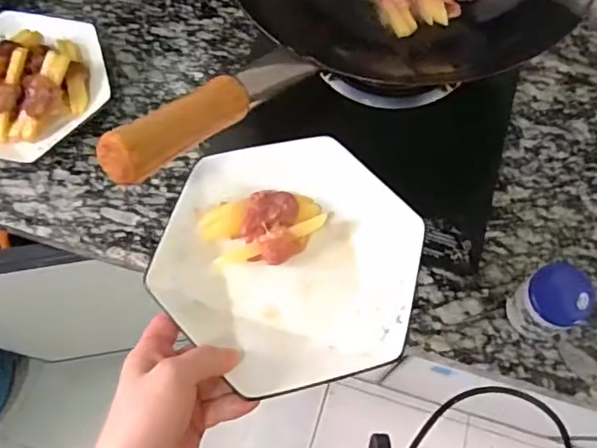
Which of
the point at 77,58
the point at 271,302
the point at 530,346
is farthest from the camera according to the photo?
the point at 77,58

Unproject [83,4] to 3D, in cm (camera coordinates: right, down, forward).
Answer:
(-28.1, -28.8, 73.0)

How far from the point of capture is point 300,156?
461 millimetres

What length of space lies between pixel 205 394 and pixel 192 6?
52.5 centimetres

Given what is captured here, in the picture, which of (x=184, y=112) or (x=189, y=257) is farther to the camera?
(x=189, y=257)

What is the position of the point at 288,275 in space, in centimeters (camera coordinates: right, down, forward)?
(-0.8, 4.1, 44.0)

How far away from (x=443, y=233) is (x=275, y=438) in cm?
84.0

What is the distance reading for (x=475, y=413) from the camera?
1272 millimetres

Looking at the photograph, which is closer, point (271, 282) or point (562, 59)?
point (271, 282)

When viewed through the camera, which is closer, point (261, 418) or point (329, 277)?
point (329, 277)

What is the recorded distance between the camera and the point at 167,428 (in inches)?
13.15

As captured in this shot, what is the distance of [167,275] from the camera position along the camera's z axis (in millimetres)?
416

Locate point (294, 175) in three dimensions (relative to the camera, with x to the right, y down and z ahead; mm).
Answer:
(-3, -41, 461)

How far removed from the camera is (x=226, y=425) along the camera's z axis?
1.217 metres

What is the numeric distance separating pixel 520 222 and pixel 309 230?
28.4 cm

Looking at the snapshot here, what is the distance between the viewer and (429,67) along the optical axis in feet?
2.081

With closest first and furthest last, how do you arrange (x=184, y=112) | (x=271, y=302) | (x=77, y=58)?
1. (x=184, y=112)
2. (x=271, y=302)
3. (x=77, y=58)

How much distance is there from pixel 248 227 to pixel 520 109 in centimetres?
39.4

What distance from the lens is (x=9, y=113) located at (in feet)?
2.036

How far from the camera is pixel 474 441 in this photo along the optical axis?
4.148 ft

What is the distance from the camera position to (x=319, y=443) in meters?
1.259

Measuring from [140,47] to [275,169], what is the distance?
1.143 feet

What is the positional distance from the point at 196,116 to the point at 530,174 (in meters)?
0.415
